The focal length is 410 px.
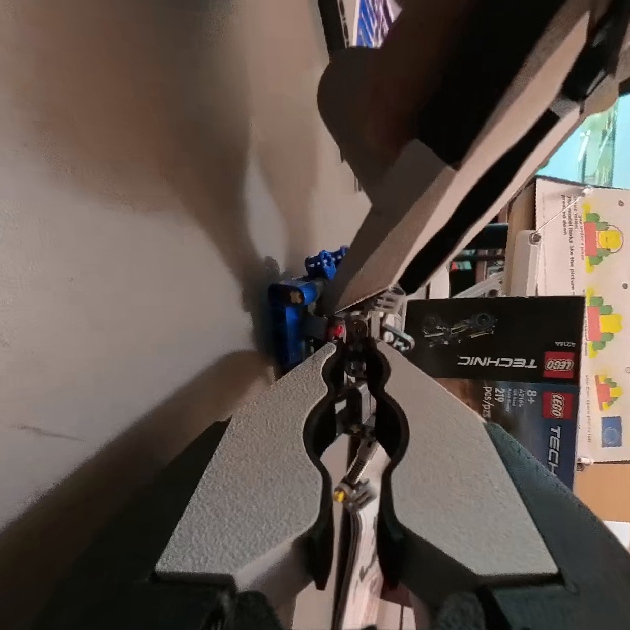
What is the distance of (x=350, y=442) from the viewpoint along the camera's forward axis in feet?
0.782

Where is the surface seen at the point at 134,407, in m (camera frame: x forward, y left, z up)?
(0.101, 0.043, -0.023)

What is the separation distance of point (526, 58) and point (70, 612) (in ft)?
0.428

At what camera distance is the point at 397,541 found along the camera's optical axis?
6.3 cm

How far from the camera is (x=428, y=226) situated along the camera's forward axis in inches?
4.87

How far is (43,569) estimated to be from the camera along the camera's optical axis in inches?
3.14

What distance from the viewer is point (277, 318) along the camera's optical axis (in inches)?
5.99

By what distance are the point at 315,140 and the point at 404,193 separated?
8.9 cm

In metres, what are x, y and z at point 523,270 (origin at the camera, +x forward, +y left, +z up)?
(0.385, -0.201, 0.039)

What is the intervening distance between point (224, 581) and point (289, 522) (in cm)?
1.4

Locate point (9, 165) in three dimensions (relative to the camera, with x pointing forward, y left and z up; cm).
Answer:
(8.2, 5.2, 2.4)

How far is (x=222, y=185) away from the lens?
0.135 metres

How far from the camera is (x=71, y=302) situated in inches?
3.54

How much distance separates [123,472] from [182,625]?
0.052 metres

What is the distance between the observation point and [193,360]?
121mm

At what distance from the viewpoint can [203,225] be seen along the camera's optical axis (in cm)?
12.6
